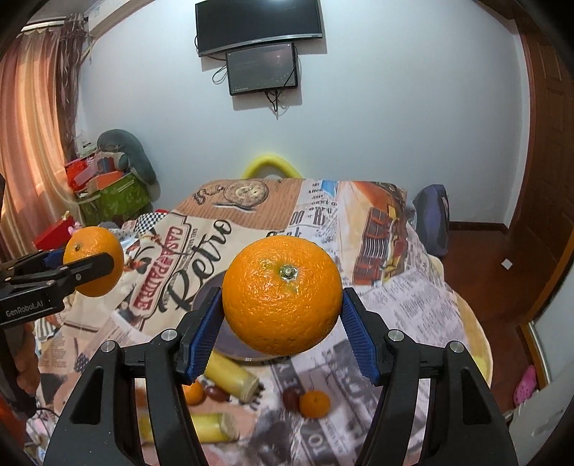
Question: What is the depth value of point (239,131) (feet)?
Answer: Around 4.1 feet

Question: At what distance from the camera does point (298,140) appear (feet)?
Answer: Around 4.1 feet

Question: Which is farther from the spot the photo was taken from, point (236,166) or point (346,278)?
Answer: Point (236,166)

Question: When you look at this photo, can you tell me which of the two, point (417,336) or point (258,124), is positioned farther away from the camera that took it?
Answer: Point (258,124)

